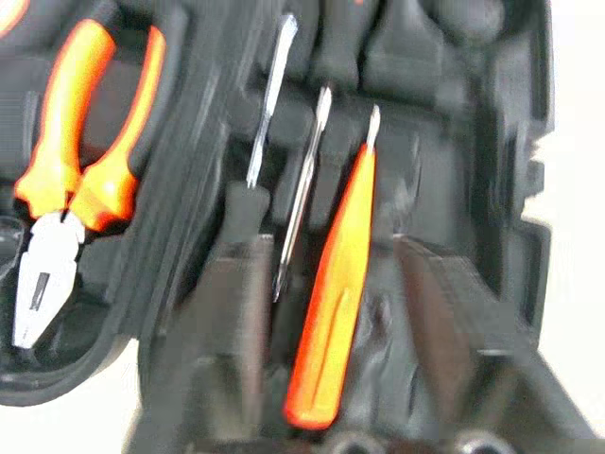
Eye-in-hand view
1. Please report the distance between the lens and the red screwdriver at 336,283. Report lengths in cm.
~13.7 cm
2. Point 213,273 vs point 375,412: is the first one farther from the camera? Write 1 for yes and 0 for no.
0
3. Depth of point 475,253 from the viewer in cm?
~15.7 cm
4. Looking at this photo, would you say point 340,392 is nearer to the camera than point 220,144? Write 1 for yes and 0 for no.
1
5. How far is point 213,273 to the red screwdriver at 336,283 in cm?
~6.4 cm
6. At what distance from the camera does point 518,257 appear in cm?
~14.6 cm
